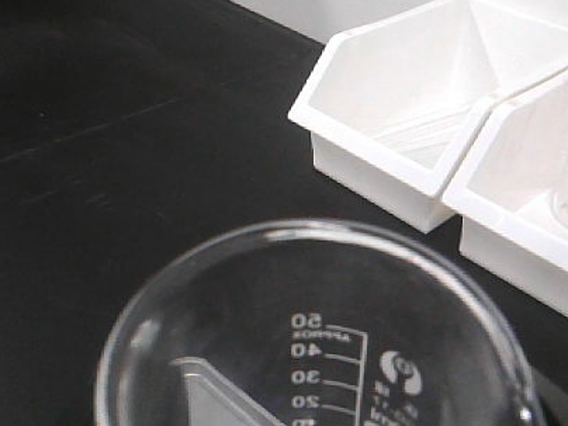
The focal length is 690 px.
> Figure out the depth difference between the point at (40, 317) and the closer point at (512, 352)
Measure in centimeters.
37.2
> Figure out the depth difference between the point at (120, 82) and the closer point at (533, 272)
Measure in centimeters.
27.9
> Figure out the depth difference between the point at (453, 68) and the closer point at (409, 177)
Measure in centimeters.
17.2
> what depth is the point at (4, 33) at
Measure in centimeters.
84.1
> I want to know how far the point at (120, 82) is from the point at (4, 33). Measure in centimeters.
18.6
